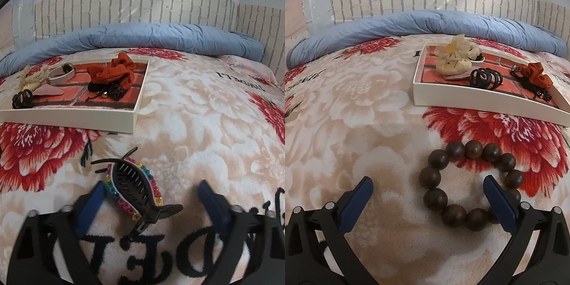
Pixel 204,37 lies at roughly 51.5cm from the camera.
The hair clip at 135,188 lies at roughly 10.3cm from the camera.
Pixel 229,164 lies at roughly 13.5cm from the camera.
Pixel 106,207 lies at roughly 10.9cm from the camera.
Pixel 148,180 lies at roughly 10.8cm from the camera.
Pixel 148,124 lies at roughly 18.1cm from the camera.
